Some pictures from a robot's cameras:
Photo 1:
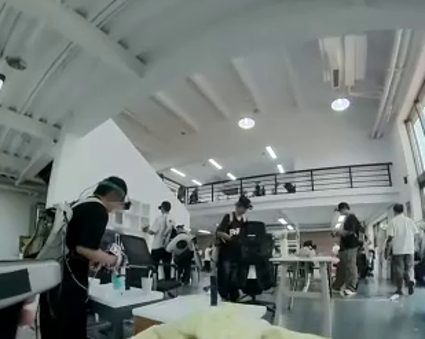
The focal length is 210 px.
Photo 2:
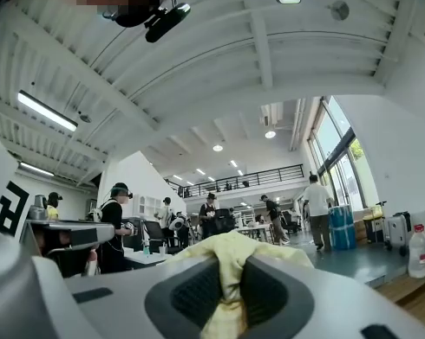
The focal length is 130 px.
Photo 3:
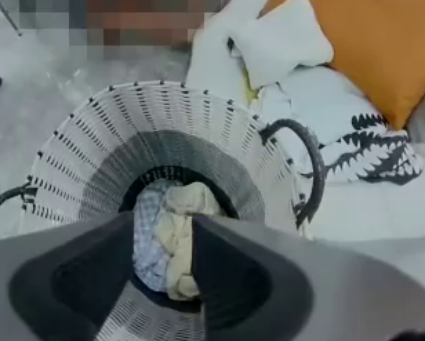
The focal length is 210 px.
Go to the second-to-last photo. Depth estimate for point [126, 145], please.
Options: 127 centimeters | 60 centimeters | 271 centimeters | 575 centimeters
271 centimeters

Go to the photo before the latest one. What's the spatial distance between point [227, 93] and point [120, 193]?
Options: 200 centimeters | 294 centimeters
200 centimeters

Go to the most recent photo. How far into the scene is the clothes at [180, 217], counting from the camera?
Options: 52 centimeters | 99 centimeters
52 centimeters

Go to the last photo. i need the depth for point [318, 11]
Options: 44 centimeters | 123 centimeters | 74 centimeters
44 centimeters

